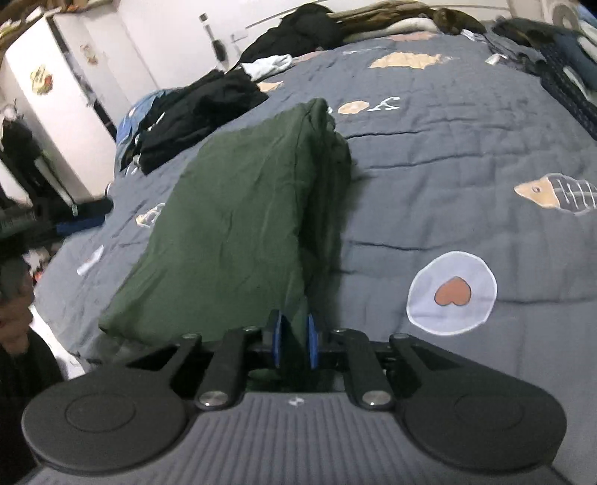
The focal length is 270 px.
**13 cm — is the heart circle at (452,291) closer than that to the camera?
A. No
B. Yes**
A.

